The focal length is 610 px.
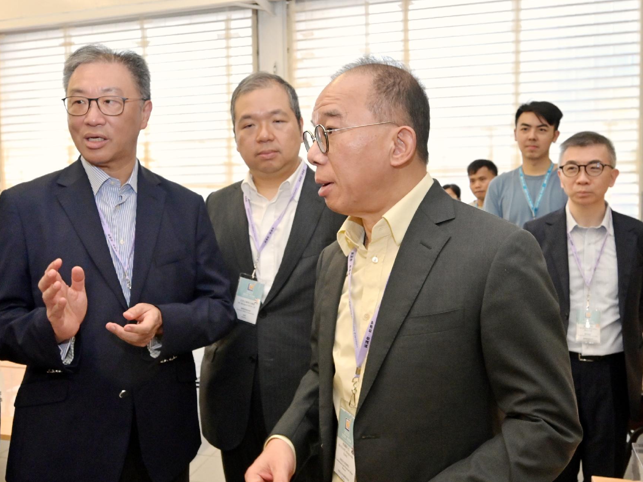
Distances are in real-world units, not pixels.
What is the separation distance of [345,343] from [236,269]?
0.87 m

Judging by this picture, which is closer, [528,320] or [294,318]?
[528,320]

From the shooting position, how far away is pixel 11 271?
1634 millimetres

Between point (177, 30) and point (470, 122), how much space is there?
9.08ft

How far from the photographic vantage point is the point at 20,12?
556cm

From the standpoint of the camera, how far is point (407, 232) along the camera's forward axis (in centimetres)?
130

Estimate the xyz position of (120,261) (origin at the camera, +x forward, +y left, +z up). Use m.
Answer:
(1.73, 0.58, -0.06)

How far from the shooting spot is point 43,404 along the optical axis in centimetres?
158

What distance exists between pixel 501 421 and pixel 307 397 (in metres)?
0.47

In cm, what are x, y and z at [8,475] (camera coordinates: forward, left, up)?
(159, 83, -62)

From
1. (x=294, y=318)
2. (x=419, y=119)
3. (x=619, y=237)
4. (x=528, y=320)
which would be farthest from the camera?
(x=619, y=237)

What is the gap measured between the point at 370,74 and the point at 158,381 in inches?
39.4

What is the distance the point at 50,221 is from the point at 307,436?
907 millimetres

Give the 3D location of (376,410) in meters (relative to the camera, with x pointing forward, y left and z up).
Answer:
(1.25, -0.11, -0.34)

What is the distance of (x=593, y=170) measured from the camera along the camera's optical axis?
8.71ft

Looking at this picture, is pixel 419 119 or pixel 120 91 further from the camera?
pixel 120 91

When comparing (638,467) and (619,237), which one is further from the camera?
(619,237)

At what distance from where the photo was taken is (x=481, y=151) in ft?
16.6

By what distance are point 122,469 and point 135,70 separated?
1.13m

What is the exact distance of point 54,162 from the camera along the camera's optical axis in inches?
237

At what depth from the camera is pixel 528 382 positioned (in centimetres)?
116

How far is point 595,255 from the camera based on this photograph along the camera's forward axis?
276 cm

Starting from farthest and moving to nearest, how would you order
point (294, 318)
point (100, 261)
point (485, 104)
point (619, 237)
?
1. point (485, 104)
2. point (619, 237)
3. point (294, 318)
4. point (100, 261)
